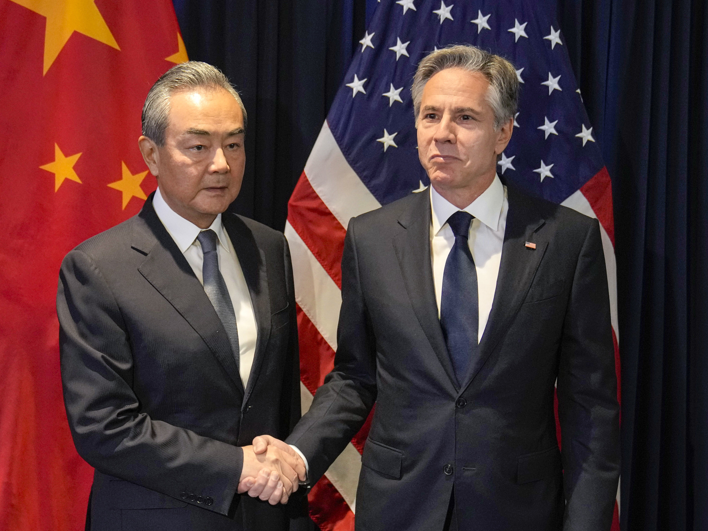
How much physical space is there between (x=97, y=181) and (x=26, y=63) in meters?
0.45

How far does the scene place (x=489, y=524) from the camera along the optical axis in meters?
1.84

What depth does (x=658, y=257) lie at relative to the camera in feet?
9.87

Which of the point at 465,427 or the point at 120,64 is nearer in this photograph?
the point at 465,427

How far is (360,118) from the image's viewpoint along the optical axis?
2.65 meters

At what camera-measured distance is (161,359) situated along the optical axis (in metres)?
1.81

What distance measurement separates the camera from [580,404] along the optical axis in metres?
1.93

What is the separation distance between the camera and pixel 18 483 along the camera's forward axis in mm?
2415

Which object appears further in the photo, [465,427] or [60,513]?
[60,513]

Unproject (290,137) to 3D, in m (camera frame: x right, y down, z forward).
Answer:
(-0.25, -0.51, 2.90)

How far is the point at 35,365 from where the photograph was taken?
7.93 feet

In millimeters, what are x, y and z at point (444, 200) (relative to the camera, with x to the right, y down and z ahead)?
(250, -180, 2021)

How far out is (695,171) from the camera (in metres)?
3.06

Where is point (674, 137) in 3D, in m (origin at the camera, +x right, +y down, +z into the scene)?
(1.32, -0.53, 3.03)

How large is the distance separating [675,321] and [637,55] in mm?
1097

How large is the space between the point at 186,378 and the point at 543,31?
185 centimetres

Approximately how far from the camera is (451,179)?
77.9 inches

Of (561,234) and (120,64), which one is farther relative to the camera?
(120,64)

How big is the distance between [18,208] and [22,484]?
925 mm

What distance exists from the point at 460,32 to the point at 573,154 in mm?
617

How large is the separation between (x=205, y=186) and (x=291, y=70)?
114 cm
